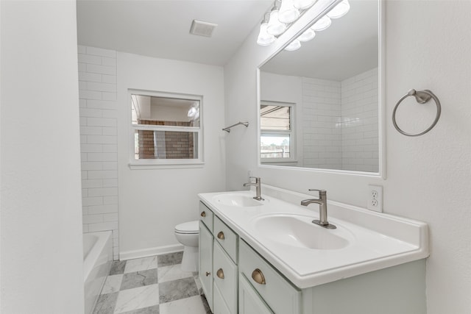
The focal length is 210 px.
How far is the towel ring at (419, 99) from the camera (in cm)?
77.4
